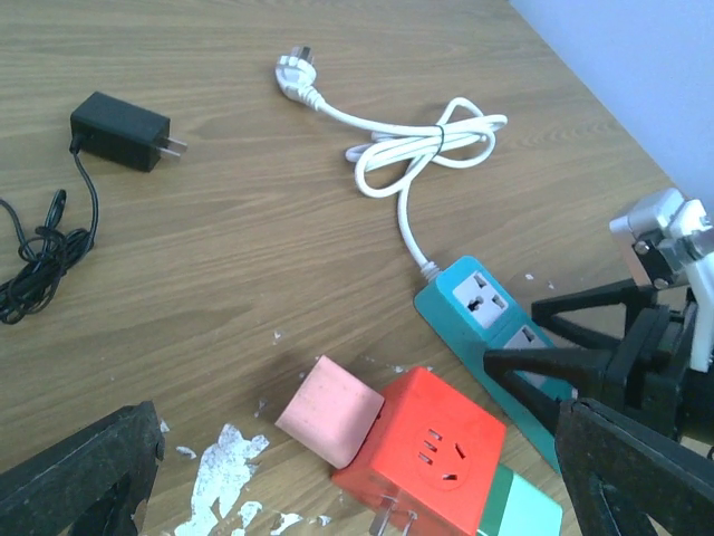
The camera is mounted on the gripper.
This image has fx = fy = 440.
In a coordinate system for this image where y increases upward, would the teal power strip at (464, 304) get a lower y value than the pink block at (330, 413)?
no
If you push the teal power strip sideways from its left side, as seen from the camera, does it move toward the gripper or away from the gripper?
away from the gripper
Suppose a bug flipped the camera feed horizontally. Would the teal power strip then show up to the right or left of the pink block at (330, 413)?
left
